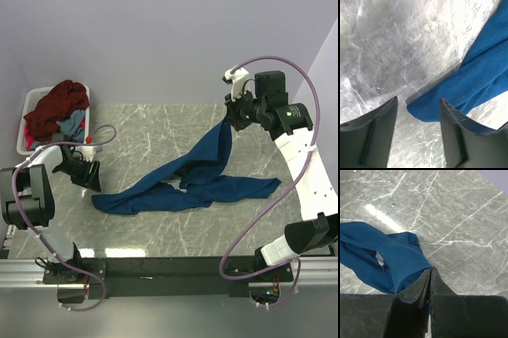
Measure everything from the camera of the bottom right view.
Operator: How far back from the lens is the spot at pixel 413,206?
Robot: ~47.8 cm
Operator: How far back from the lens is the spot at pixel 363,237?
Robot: ~43.5 cm
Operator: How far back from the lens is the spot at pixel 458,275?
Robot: ~46.2 cm
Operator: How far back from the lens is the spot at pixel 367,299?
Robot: ~3.5 cm
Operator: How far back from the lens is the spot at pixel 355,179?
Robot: ~48.7 cm
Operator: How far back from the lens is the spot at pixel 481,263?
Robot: ~46.3 cm
